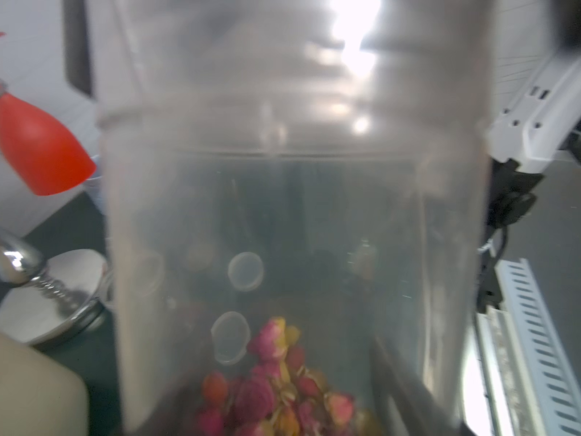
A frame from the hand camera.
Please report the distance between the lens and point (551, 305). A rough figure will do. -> About 32 centimeters from the camera.
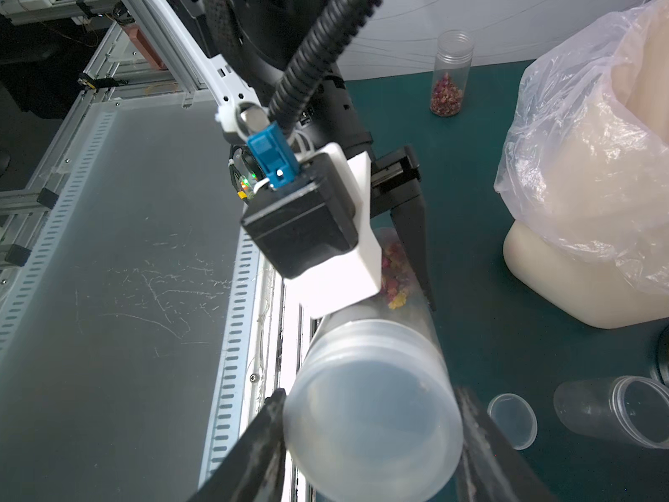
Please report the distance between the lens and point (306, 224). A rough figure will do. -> About 9 centimeters from the camera.
